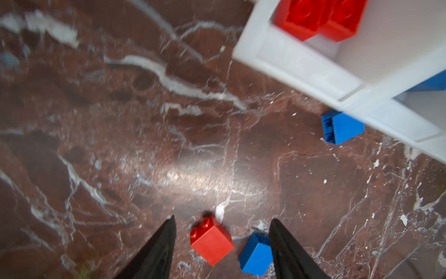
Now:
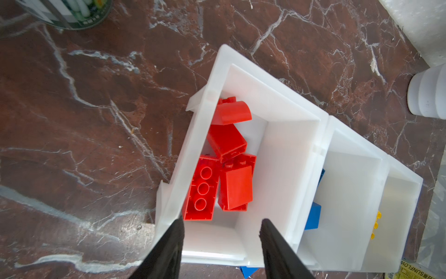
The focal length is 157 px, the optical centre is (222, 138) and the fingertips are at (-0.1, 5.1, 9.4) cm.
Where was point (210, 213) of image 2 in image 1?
[315, 24]
